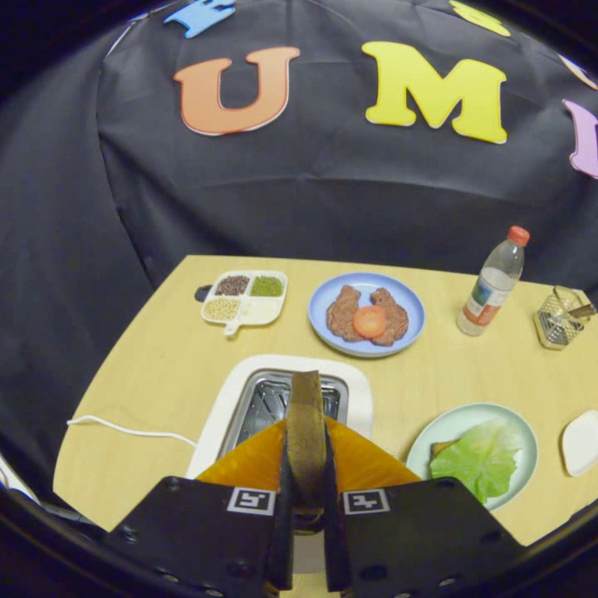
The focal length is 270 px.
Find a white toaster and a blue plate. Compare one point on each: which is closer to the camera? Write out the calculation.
White toaster: at (355, 390), depth ≈ 19.3 cm
Blue plate: at (326, 291), depth ≈ 50.4 cm
Comparison: 19.3 < 50.4
Closer to the camera: white toaster
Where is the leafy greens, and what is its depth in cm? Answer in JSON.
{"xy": [480, 457], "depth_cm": 22.9}
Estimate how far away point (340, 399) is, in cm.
19.1
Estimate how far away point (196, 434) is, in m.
0.29
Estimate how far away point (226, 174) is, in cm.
57.6
